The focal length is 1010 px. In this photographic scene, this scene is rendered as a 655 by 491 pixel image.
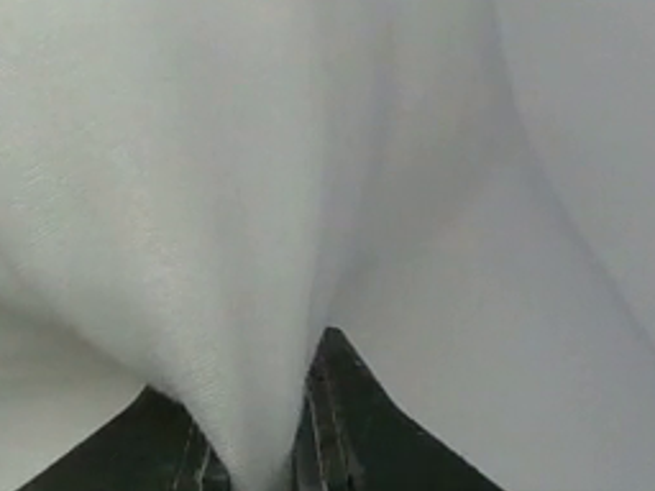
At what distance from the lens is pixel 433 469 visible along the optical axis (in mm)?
89

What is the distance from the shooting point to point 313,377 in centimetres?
11.5

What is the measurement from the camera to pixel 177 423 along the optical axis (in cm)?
10.0

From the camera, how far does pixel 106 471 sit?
0.087 metres

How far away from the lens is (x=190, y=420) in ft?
0.331

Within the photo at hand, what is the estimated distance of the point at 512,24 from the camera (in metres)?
0.611
